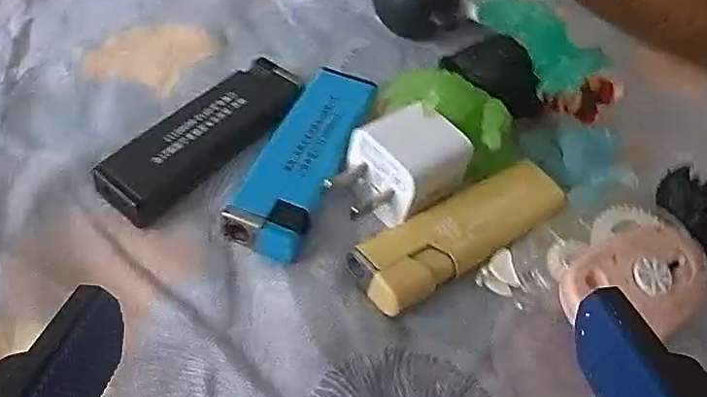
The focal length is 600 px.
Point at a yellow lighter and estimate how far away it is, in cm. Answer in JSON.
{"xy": [457, 236], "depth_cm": 17.3}
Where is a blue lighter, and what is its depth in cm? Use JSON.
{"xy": [297, 163], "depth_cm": 18.5}
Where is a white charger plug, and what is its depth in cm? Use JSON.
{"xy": [404, 163], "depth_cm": 17.2}
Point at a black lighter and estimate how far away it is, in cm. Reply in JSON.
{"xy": [195, 144], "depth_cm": 18.5}
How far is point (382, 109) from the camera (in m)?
0.21
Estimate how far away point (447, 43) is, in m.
0.27
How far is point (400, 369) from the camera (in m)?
0.15
